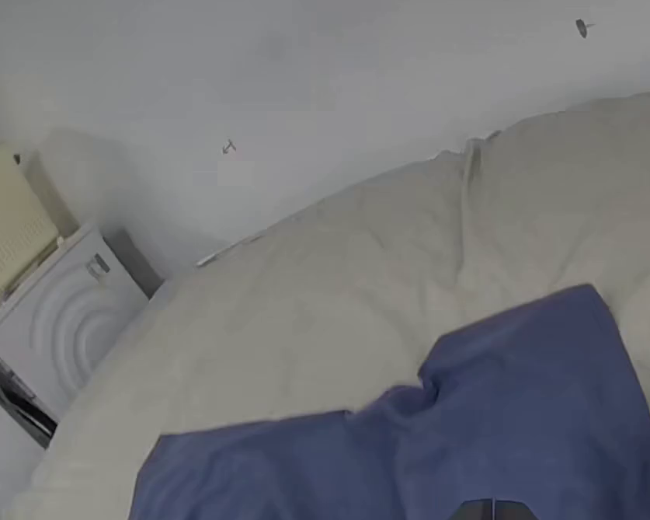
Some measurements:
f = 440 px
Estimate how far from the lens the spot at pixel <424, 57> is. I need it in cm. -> roughly 96.8 centimeters
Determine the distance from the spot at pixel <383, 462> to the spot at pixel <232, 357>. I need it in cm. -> roughly 39.9 centimeters
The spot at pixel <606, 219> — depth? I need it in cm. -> roughly 42.4 centimeters
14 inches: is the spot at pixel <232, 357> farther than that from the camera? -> yes
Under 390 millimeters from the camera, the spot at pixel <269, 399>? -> no
